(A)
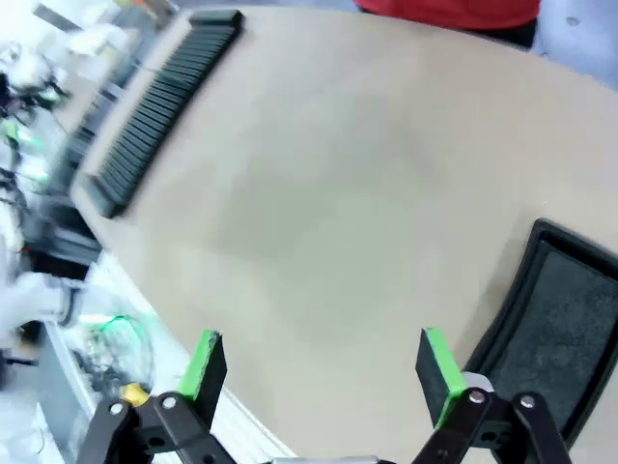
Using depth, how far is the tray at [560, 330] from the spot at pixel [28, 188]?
about 198.3 centimetres
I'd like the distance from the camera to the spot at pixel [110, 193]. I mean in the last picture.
about 61.5 centimetres
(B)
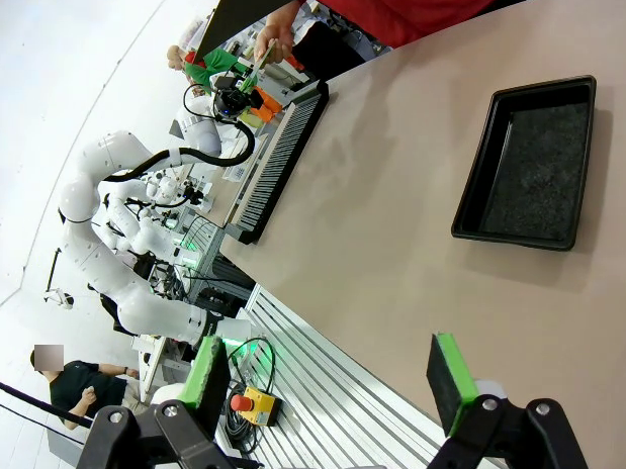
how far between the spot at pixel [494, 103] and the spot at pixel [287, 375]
about 71.0 centimetres
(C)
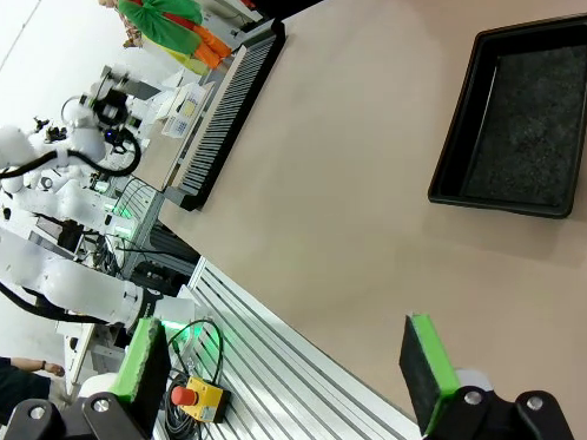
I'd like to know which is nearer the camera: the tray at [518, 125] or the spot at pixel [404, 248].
the tray at [518, 125]
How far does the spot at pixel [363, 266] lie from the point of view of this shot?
about 43.8 centimetres
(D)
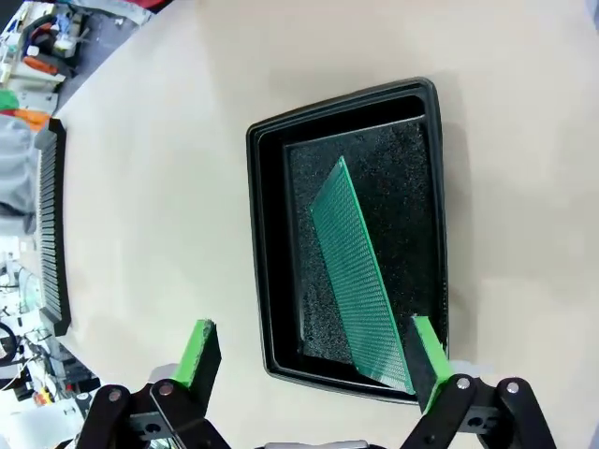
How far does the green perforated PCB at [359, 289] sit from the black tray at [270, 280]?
about 7.3 centimetres
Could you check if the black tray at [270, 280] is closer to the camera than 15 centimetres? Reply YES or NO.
NO
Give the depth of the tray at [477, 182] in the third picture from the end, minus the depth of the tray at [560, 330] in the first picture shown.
9.4 centimetres
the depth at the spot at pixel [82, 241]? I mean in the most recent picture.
about 52.7 centimetres
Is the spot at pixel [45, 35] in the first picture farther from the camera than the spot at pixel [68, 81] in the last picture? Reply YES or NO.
NO
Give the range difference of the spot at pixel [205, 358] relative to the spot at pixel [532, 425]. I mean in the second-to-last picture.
about 85.5 centimetres
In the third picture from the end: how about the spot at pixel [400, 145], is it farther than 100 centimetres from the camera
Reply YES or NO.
NO
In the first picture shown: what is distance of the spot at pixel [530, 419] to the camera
about 7.6 centimetres
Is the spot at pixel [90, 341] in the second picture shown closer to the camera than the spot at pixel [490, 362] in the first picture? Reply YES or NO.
NO
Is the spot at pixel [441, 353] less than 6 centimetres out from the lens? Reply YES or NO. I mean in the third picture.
NO
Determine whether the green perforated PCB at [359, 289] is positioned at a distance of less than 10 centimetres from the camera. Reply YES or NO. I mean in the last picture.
NO
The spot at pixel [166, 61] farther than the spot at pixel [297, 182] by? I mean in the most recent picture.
about 11.2 centimetres
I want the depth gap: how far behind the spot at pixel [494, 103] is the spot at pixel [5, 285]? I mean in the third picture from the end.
about 360.4 centimetres
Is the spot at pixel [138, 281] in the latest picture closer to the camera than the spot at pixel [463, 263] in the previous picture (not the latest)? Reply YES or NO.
NO
